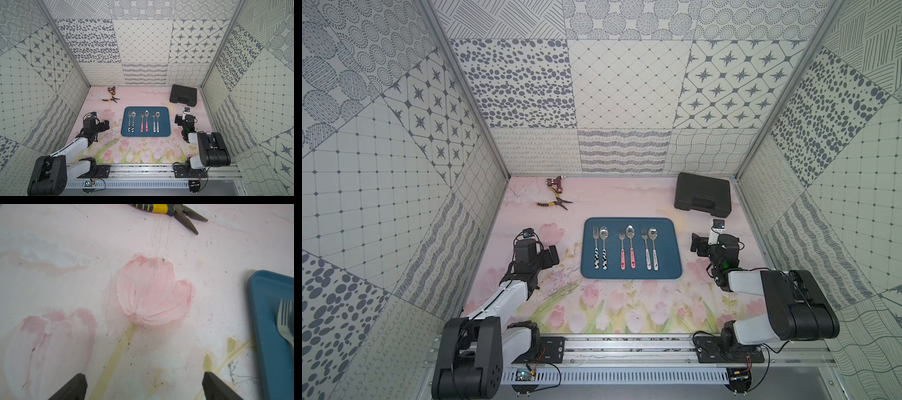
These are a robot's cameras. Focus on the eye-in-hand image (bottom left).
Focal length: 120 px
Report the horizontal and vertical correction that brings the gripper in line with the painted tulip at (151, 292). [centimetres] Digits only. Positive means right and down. [0.9, -3.1]
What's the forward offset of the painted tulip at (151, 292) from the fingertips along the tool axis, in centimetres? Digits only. 10.3
